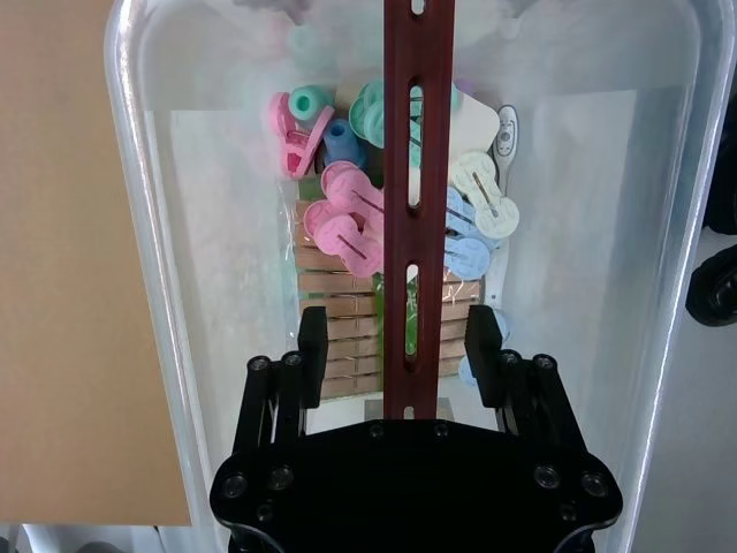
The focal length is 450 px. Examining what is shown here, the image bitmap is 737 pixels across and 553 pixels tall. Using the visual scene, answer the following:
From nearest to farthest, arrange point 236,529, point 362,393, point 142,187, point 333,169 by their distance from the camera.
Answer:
1. point 236,529
2. point 142,187
3. point 333,169
4. point 362,393

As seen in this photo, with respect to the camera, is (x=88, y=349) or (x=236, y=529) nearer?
(x=236, y=529)

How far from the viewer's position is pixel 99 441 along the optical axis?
435 millimetres

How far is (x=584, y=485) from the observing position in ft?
0.35

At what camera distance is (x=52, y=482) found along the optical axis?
1.484 ft

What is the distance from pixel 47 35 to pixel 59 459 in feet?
1.25

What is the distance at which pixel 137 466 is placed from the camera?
442 mm

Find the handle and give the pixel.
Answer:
(417, 173)

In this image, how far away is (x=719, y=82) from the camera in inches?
5.35

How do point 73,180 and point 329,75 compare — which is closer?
point 329,75

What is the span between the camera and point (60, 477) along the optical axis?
1.478 ft

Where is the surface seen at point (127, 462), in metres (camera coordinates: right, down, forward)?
(-0.235, 0.183, 0.441)

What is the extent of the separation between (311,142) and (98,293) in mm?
244

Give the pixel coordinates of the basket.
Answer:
[219, 254]

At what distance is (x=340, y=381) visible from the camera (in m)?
0.31

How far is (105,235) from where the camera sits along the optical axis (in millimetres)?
364

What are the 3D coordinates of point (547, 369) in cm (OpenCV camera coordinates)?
(6.0, 3.1, 15.0)

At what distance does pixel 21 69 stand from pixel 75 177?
0.262 ft

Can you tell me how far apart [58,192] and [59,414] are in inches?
8.46
